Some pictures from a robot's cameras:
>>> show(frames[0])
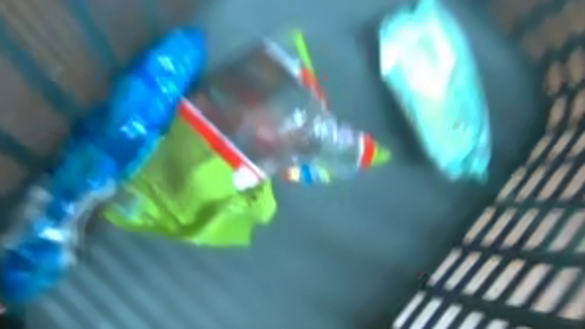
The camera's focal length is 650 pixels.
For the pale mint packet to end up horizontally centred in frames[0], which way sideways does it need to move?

left

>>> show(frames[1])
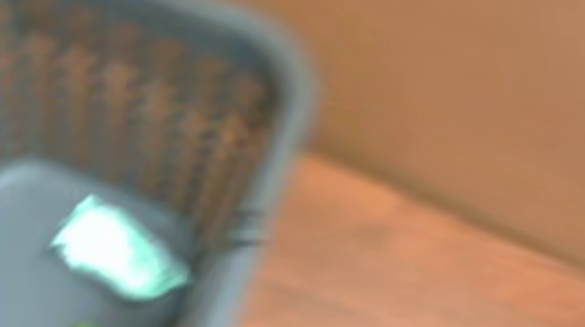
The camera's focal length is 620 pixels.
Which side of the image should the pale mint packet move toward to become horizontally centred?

right

